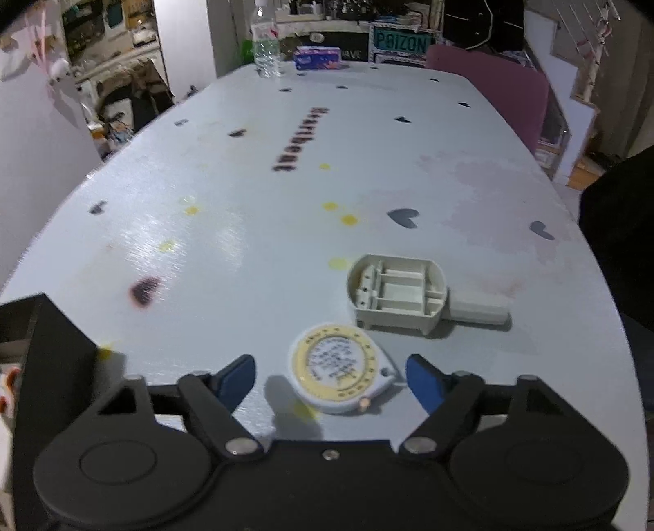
### What's the round yellow-and-white tape measure's width (millimetres)?
50

### Does the pink chair or the round yellow-and-white tape measure sit farther from the camera?
pink chair

